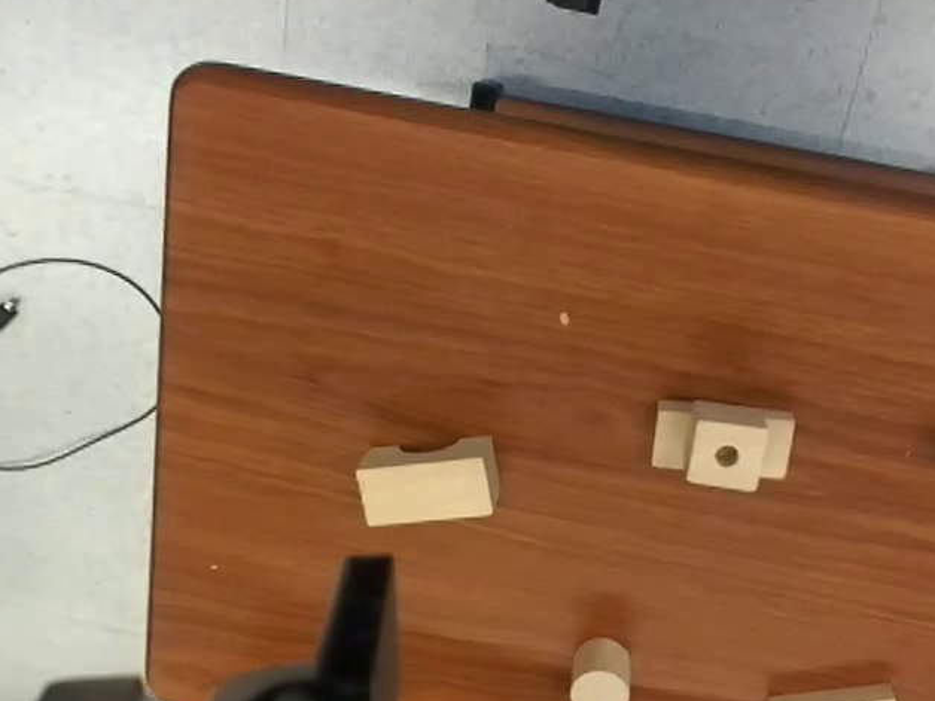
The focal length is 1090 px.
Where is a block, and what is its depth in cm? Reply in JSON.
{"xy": [435, 485], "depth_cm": 50.8}
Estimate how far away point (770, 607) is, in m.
0.542
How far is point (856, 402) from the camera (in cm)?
49.5
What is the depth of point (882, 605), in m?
0.533
